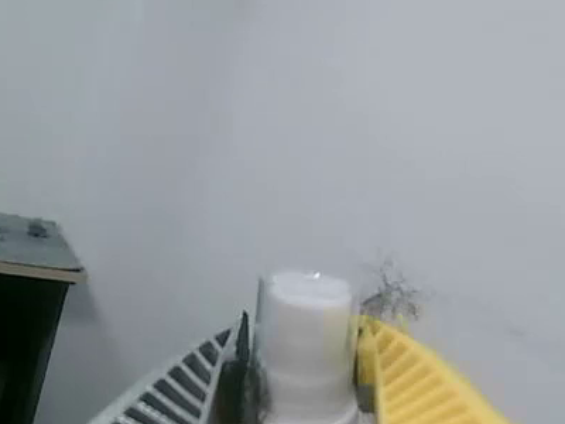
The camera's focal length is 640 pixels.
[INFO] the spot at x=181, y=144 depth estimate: 45.6 inches.
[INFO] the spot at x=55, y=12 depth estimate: 53.5 inches.
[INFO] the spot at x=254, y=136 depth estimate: 39.7 inches.
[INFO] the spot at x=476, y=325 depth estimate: 26.7 inches.
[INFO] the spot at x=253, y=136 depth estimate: 39.8 inches.
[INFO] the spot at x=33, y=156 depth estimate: 55.6 inches.
